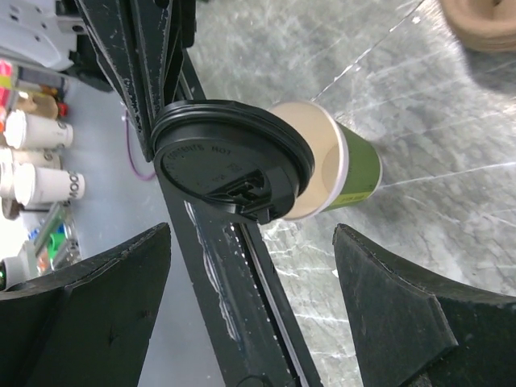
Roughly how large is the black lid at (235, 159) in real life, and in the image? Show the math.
Actual span ≈ 8.2 cm
Endpoints: (155, 124), (304, 189)
Apparent span = √((304 - 155)² + (189 - 124)²) = 163 px
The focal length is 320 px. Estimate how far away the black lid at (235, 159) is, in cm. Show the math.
Depth = focal length · actual span / apparent span = 320 · 8.2 / 163 = 16.1 cm
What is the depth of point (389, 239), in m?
0.286
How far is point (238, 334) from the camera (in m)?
0.402
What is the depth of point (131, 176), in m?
0.593
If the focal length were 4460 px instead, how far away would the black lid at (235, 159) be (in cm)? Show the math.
Depth = focal length · actual span / apparent span = 4460 · 8.2 / 163 = 224.4 cm
